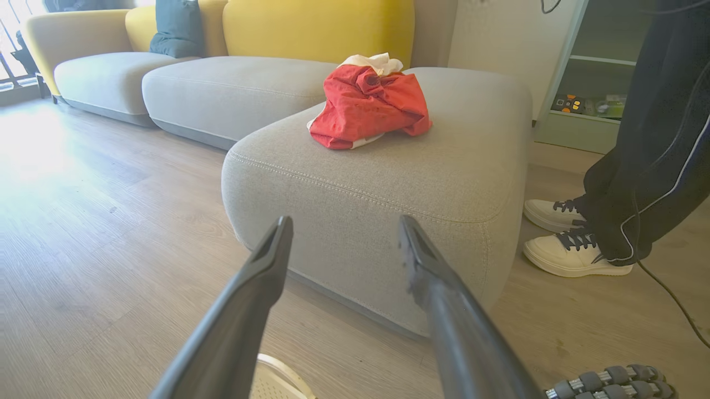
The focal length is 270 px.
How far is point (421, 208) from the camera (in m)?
0.387
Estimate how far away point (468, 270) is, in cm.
37.6
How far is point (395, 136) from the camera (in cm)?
51.4
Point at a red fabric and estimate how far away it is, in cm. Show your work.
Location: (375, 104)
Edge pixels: (322, 111), (421, 91)
Size in the image = √((421 − 322)² + (111 − 91)²) = 101 px
Actual size ≈ 18.3 cm
Depth = focal length × actual size ÷ size in the image = 270 × 18.3 ÷ 101 = 48.9 cm
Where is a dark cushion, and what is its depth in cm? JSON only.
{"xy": [178, 40], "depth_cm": 156.9}
